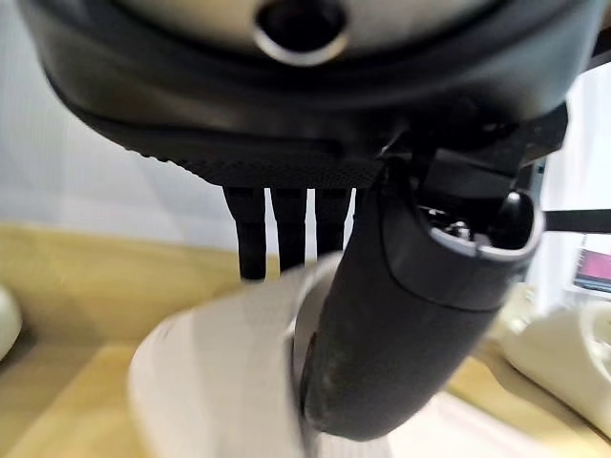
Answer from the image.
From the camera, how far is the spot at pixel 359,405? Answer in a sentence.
In this image, the depth of the spot at pixel 359,405 is roughly 78 mm.
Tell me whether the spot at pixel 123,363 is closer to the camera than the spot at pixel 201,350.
No.
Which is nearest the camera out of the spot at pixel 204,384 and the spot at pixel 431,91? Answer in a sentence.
Between the spot at pixel 204,384 and the spot at pixel 431,91, the lens is nearest to the spot at pixel 431,91.
